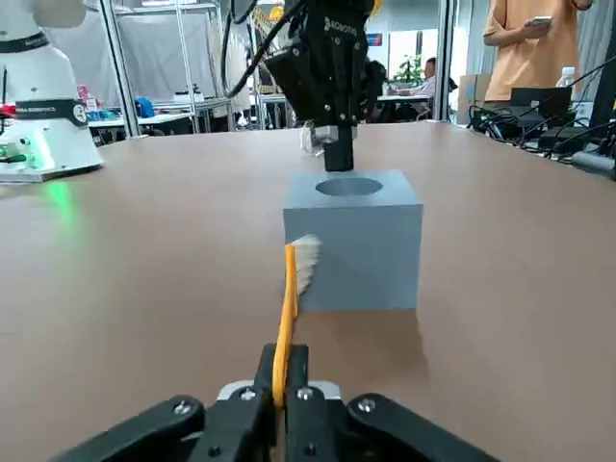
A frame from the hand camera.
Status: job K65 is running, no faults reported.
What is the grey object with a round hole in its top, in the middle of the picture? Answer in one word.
Block

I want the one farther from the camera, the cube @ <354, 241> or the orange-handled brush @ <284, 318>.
the cube

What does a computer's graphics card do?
It processes and produces the images shown on the screen.

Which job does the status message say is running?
Job K65

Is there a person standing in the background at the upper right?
Yes, there is.

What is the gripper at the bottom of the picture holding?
It is holding a brush with an orange handle and pale bristles.

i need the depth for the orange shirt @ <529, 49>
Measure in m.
about 1.587 m

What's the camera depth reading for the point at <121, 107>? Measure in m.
about 1.407 m

